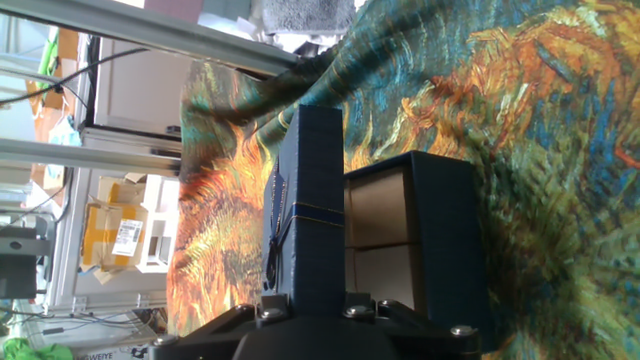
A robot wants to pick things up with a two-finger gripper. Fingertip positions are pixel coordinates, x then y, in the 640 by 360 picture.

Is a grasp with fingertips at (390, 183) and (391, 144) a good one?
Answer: Yes

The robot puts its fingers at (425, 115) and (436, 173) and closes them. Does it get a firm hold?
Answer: No

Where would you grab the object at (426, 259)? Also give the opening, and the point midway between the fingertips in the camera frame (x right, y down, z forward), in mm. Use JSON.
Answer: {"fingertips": [[410, 220], [441, 190]], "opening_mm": 34, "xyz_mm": [73, 22, 322]}

